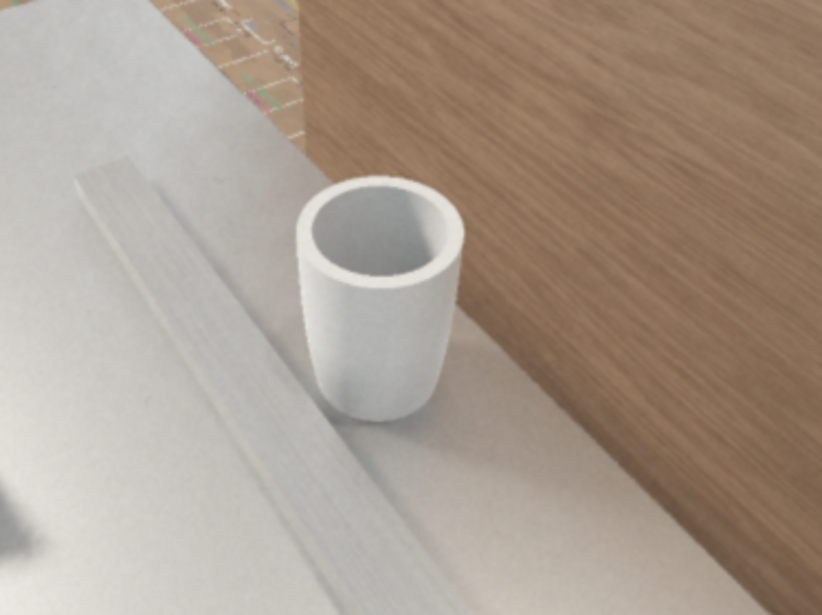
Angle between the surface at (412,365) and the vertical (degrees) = 4
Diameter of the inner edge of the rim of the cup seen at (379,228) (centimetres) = 4
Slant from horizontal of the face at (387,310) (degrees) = 90
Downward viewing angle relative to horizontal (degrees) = 47
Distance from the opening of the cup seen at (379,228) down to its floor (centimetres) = 6
